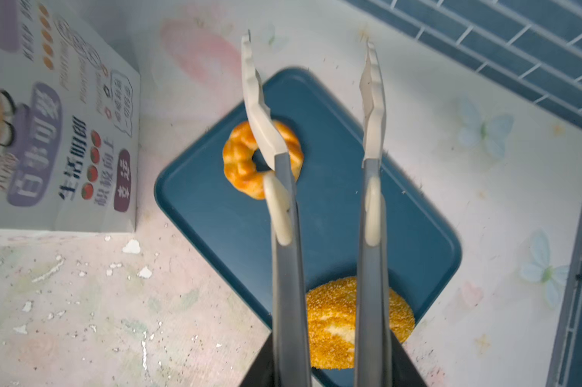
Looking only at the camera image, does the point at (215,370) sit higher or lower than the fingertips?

In the camera image, the point at (215,370) appears lower than the fingertips.

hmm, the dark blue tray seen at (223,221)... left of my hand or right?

My answer: left.

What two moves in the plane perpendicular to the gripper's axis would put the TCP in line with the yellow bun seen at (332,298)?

Aligning the claw with the yellow bun seen at (332,298) in the tool frame takes 0.9 centimetres right and 15.5 centimetres down.

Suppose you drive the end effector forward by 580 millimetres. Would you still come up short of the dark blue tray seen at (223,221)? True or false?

false

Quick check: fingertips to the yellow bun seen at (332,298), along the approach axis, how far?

Close to 16.4 centimetres.

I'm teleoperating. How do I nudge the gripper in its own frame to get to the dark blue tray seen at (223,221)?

It's 13.8 centimetres left, 9.8 centimetres down and 23.8 centimetres forward in the gripper's frame.

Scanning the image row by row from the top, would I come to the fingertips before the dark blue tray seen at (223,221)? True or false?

False.

